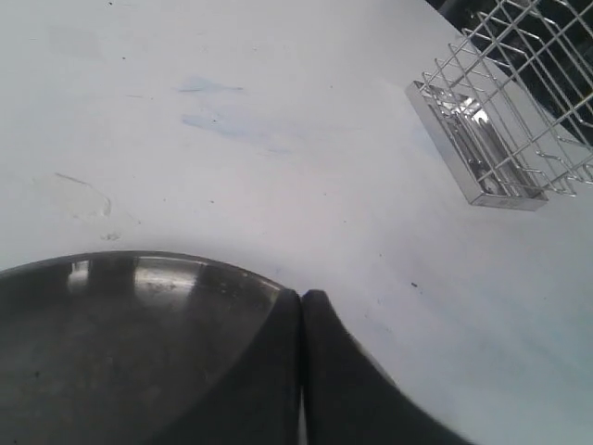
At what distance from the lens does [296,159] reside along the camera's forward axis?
1.088 feet

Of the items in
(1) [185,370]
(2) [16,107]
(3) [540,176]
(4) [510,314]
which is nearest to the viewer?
(1) [185,370]

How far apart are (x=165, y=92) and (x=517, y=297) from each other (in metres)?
0.298

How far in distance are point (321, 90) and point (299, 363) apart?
13.79 inches

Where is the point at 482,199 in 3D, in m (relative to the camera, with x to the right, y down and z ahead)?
(0.164, -0.002, 0.401)

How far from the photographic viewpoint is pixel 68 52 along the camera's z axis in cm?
30.5

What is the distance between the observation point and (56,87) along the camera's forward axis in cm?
28.0

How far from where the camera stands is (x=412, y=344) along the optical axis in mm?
270

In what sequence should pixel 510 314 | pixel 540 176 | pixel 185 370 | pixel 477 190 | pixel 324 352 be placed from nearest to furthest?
1. pixel 324 352
2. pixel 185 370
3. pixel 510 314
4. pixel 477 190
5. pixel 540 176

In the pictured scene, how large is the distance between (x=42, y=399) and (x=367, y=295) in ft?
0.573

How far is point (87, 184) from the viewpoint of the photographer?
0.799 feet

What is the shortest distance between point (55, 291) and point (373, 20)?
515 mm

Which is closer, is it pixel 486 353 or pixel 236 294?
pixel 236 294

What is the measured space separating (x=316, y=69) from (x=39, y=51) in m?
0.233

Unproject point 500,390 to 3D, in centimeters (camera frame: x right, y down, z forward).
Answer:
(12.4, 11.4, 27.8)

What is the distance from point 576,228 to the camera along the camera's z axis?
1.530ft

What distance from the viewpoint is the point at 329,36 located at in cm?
49.6

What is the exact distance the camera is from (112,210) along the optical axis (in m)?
0.239

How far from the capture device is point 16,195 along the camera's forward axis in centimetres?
22.3

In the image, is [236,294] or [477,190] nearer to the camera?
[236,294]

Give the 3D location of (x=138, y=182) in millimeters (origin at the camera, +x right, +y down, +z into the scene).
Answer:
(-88, -11, 258)

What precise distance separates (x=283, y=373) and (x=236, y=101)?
0.961 ft

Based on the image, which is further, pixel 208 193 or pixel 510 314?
pixel 510 314
